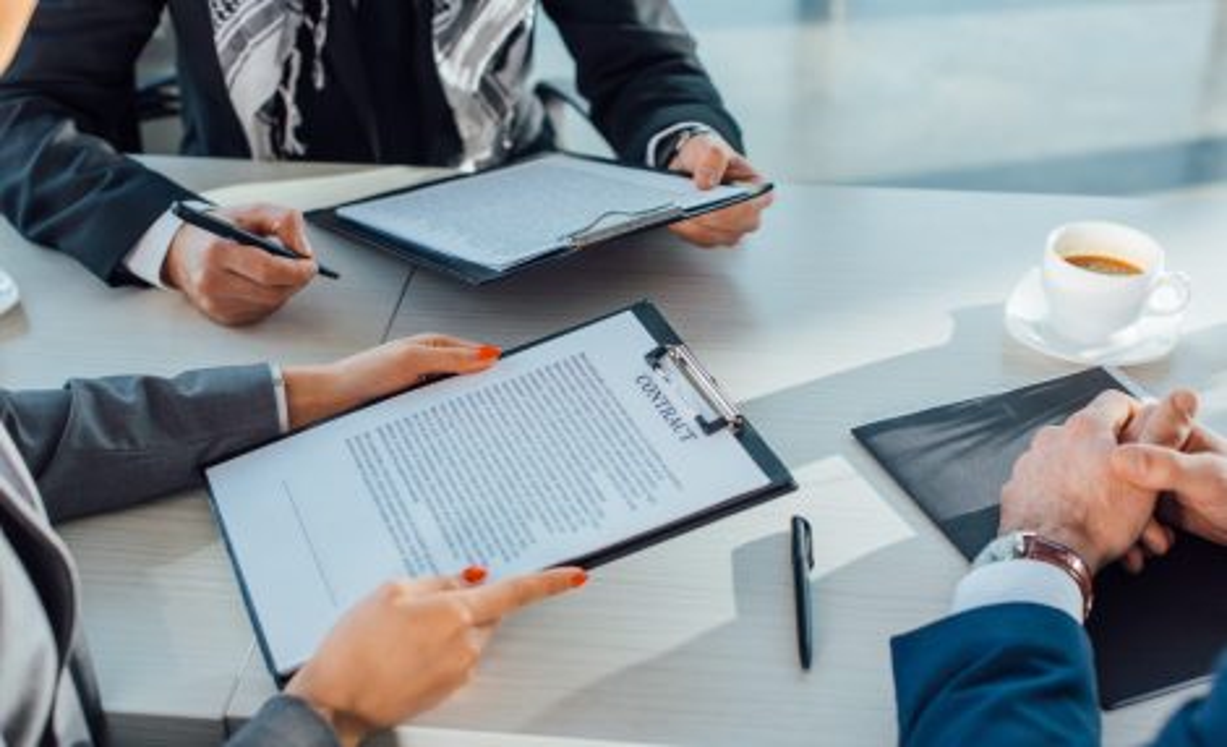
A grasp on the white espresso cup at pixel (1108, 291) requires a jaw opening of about 0.08 metres.
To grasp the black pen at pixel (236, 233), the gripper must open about 0.01 metres.
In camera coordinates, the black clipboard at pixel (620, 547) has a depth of 1.19 metres.
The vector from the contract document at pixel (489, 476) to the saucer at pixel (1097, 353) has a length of 0.41 metres.
